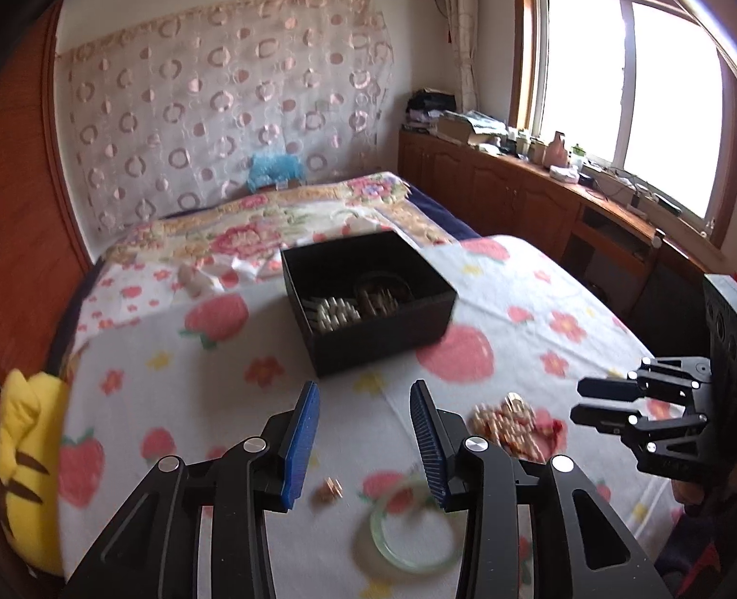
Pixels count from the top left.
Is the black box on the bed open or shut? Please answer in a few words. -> It is open.
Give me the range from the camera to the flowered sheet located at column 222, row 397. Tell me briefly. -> 8.5 inches, roughly.
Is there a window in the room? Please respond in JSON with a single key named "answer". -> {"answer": "yes"}
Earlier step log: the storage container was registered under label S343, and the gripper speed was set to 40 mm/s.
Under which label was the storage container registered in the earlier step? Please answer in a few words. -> Label S343
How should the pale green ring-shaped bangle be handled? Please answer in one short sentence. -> Grip its rim gently and avoid dropping it, as it may be brittle.
